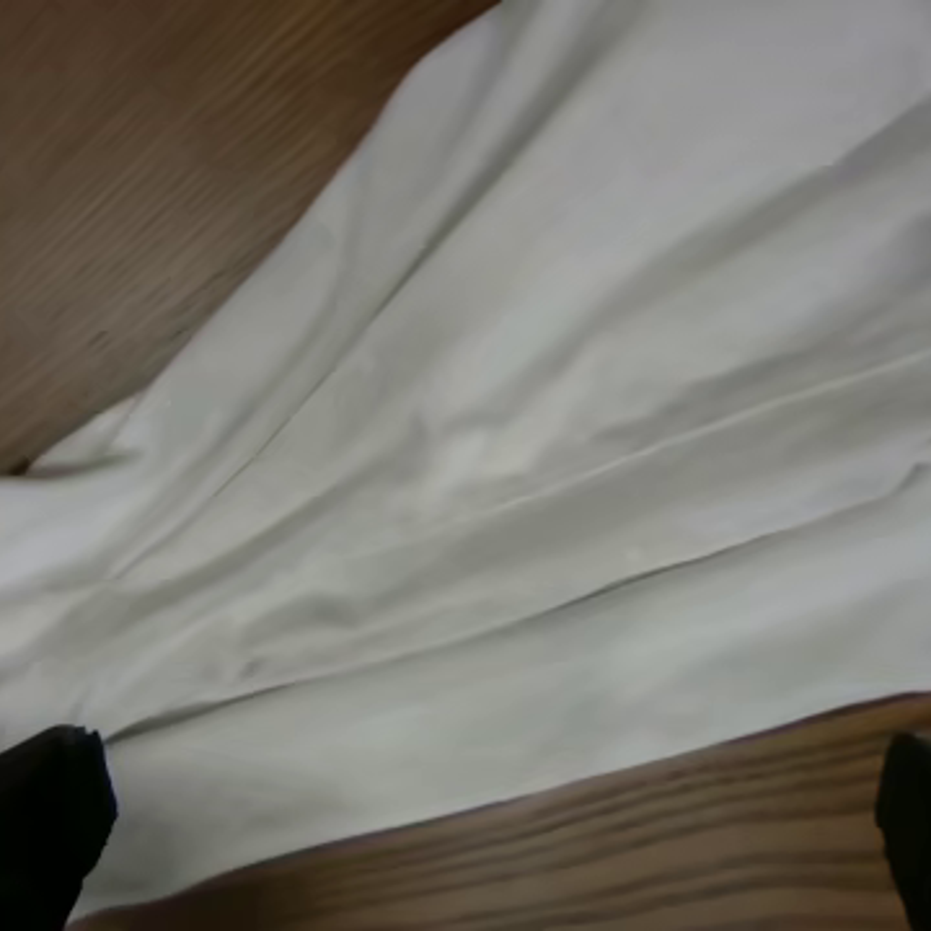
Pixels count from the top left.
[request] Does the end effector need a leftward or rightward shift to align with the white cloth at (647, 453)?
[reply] Right.
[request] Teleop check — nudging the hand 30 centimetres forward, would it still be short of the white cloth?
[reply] Nope.
